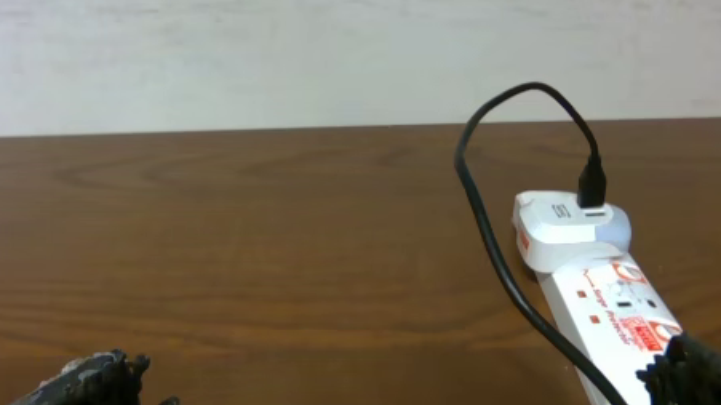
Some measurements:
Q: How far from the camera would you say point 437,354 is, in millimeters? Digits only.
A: 311
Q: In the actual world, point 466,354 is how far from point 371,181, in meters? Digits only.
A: 0.220
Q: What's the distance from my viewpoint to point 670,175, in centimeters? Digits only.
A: 48.2
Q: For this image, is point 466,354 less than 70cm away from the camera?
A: Yes
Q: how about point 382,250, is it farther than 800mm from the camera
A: No
